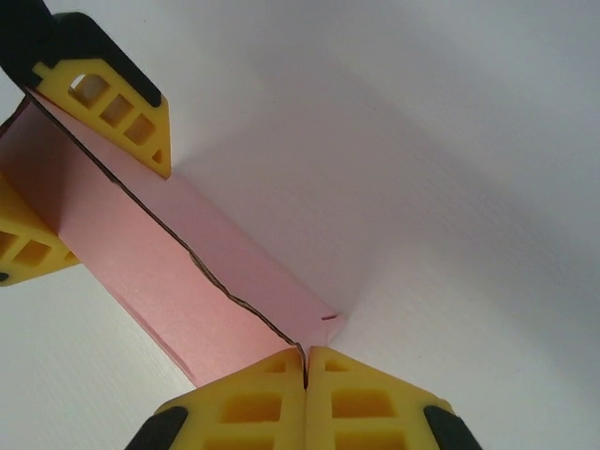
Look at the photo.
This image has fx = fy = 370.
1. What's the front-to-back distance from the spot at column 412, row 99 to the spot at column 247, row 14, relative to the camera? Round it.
4 cm
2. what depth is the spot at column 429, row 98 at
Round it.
21 cm
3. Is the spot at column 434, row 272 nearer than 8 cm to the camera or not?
no
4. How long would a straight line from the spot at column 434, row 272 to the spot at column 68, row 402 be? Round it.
25 cm
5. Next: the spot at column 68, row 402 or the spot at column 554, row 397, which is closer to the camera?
the spot at column 554, row 397
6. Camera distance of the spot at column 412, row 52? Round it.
22 cm
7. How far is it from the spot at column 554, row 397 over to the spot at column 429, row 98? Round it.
17 cm
